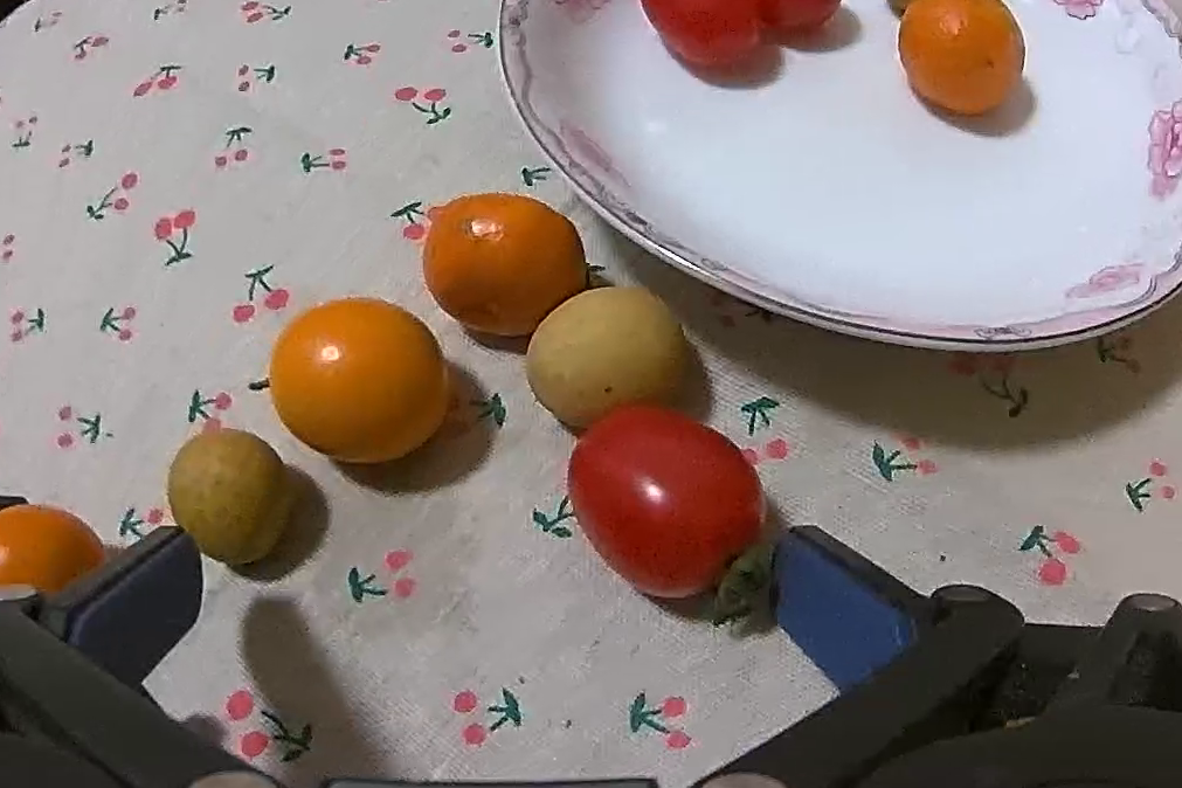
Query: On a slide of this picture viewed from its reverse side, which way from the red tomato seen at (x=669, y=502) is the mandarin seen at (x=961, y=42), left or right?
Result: left
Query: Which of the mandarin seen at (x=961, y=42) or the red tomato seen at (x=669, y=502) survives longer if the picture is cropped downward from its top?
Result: the red tomato
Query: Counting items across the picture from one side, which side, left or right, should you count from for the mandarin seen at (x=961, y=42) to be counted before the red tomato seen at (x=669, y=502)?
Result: right
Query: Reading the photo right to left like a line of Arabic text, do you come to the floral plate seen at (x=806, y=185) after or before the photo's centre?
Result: before
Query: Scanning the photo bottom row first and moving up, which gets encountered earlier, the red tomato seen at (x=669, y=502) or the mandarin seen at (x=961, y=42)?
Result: the red tomato
